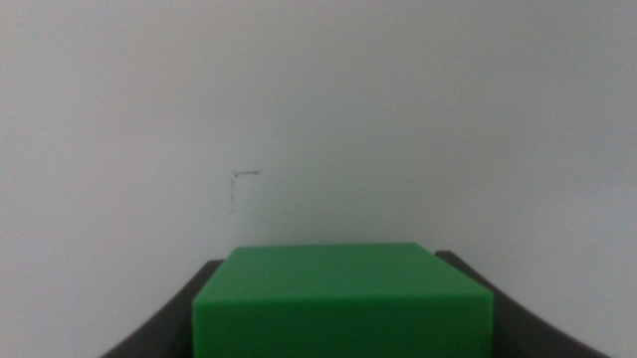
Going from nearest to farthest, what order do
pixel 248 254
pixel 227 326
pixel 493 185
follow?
pixel 227 326, pixel 248 254, pixel 493 185

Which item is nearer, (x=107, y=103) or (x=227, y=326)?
(x=227, y=326)

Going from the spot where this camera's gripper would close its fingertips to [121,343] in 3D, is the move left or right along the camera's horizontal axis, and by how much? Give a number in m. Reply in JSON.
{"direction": "left", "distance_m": 0.039}

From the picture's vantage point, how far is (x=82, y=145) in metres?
0.138

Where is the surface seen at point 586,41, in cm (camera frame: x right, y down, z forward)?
(9.3, -4.8, 15.7)

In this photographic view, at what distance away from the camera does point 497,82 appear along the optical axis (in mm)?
152

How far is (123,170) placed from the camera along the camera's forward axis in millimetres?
139

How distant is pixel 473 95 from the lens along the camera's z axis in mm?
151

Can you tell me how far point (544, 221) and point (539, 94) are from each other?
0.043 m

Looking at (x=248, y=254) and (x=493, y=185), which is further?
(x=493, y=185)

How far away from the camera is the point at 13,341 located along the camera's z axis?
13.3 centimetres

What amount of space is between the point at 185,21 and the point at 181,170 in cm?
4.7

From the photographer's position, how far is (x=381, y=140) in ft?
0.491

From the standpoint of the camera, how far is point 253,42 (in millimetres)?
145

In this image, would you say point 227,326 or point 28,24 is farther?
point 28,24

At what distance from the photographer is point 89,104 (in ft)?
0.453

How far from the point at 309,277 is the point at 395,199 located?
5.3 cm

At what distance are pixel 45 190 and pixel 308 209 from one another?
0.079 m

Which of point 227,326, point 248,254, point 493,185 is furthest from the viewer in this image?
point 493,185

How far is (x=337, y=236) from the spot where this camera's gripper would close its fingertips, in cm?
2.8

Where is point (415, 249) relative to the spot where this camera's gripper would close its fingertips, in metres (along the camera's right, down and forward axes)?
(0.025, -0.010, 0.017)

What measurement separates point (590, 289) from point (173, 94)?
154 mm

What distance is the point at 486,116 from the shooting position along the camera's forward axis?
151mm

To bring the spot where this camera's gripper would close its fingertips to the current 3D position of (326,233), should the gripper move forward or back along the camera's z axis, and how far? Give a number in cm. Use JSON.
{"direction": "forward", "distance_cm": 2.4}

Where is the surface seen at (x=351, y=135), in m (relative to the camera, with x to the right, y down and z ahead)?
(0.011, -0.014, 0.149)

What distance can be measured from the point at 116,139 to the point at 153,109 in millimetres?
14

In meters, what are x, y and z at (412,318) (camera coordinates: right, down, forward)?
(0.018, 0.027, 0.088)
